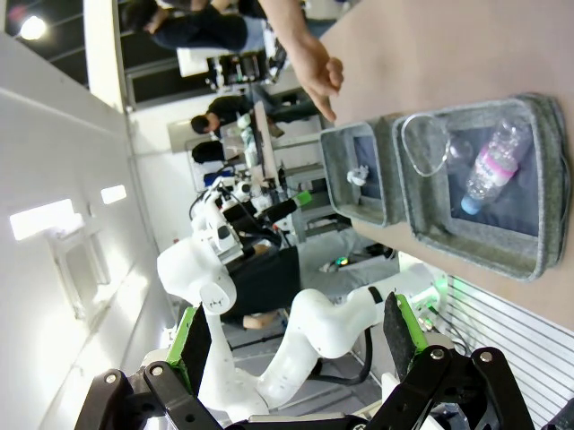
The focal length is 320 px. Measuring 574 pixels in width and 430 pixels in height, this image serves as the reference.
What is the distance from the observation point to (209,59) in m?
5.215

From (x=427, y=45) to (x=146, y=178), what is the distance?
21.103 ft

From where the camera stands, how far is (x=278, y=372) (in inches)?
31.18

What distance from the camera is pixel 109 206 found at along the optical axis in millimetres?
4101

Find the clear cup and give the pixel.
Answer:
(427, 142)

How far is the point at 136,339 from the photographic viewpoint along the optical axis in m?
3.666

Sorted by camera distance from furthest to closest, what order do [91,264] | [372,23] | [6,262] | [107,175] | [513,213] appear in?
[107,175] → [91,264] → [6,262] → [372,23] → [513,213]

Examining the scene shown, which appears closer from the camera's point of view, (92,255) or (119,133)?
(92,255)

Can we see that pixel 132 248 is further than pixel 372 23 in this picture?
Yes

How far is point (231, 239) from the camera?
0.616m

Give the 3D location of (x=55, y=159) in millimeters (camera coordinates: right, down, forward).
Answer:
(-2244, -600, 2605)

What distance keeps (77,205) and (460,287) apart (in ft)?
11.481

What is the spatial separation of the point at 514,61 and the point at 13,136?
2.893 metres

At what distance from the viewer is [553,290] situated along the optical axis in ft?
1.134

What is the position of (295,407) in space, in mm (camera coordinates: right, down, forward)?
(116, 2258, 3563)

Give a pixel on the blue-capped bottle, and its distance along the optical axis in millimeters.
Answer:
[492, 165], 368 millimeters

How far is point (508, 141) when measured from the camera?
0.338m

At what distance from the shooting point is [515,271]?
1.141 feet

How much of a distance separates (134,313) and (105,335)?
3.741 ft
